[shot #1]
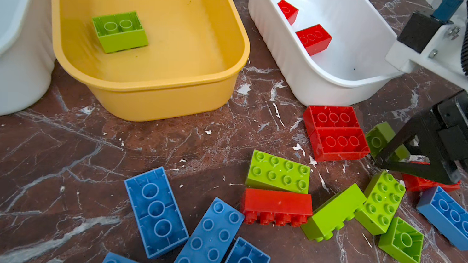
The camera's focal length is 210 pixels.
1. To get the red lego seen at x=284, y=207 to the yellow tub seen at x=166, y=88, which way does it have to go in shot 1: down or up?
Up.
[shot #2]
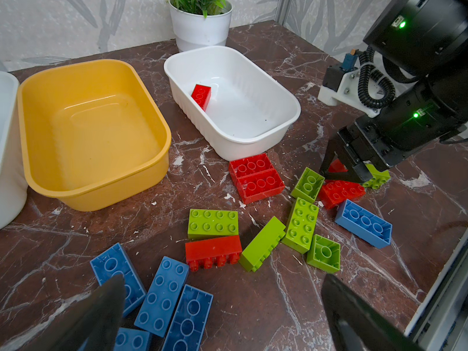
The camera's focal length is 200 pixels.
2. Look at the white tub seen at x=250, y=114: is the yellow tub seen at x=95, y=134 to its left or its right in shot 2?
Left.
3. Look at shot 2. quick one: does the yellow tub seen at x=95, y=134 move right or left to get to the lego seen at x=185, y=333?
Right.
